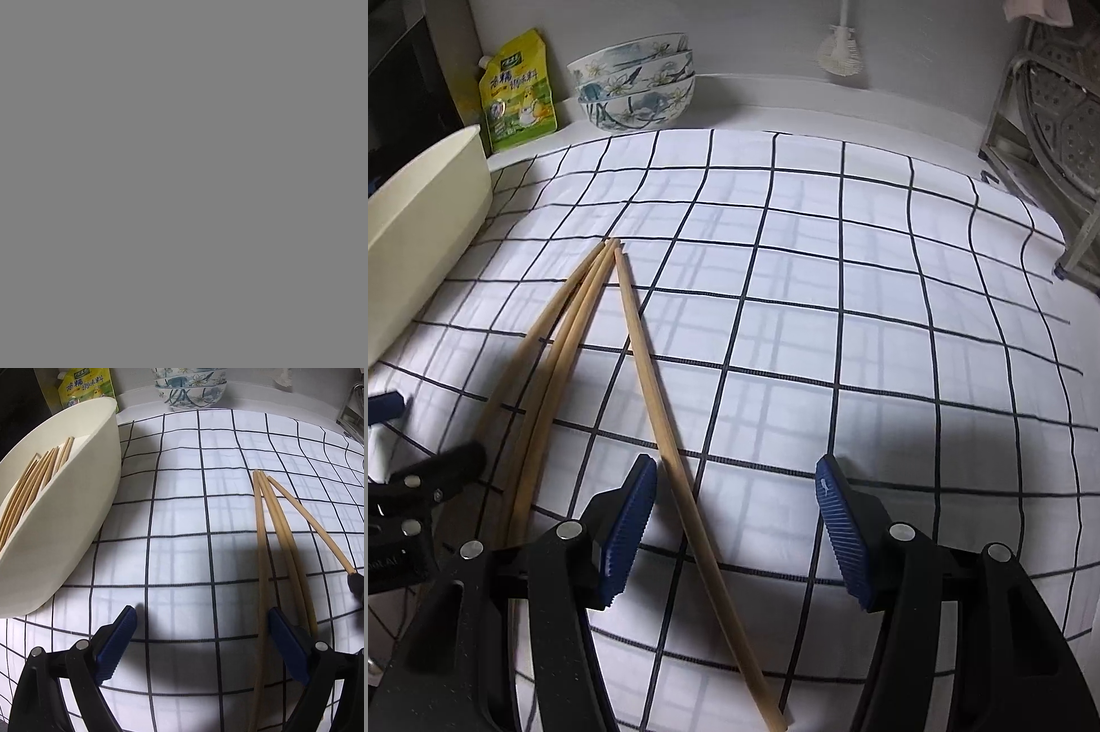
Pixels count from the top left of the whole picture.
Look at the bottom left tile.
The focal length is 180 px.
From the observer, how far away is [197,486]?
0.530 feet

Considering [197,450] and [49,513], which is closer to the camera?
[49,513]

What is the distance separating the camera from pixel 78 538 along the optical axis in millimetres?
116

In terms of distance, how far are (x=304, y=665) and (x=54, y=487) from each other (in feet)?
0.48

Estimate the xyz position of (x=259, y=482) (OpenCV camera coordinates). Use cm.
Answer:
(7.3, -6.6, 15.6)

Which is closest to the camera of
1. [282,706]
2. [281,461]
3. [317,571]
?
[282,706]

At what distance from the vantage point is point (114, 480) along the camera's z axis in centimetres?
14.5

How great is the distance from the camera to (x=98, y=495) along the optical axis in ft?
0.40

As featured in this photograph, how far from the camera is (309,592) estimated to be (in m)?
0.11

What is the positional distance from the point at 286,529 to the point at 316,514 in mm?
47

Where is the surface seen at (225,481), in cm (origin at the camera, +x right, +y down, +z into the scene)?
(4.0, -6.5, 16.1)

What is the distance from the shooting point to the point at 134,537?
145mm

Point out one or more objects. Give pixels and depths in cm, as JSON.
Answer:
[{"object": "white black-gridded cloth", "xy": [191, 550], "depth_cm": 13.5}, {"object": "cream oval plastic tub", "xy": [55, 544], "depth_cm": 9.4}]

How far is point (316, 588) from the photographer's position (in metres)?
0.11

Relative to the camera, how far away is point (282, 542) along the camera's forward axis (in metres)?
0.13

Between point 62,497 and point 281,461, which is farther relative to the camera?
point 281,461

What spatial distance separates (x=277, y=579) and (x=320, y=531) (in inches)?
2.72

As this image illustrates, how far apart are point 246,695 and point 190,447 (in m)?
0.24
